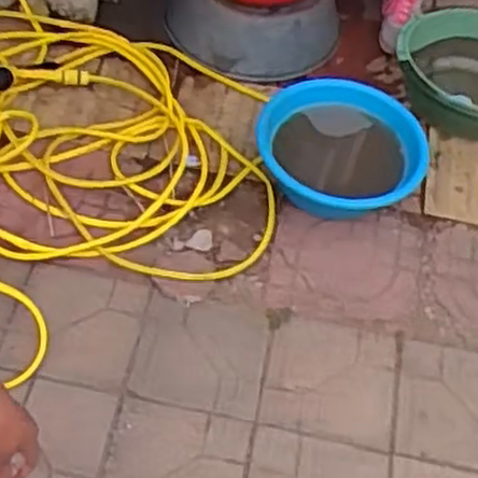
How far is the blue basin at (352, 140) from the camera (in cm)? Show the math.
Endpoints: (256, 146), (429, 147)
Actual span: about 34.9 cm
Span in the image = sqrt((429 - 256)^2 + (147 - 146)^2) = 173 px
Focal length: about 810 px
Depth = focal length * actual span / span in the image = 810 * 34.9 / 173 = 163.4 cm
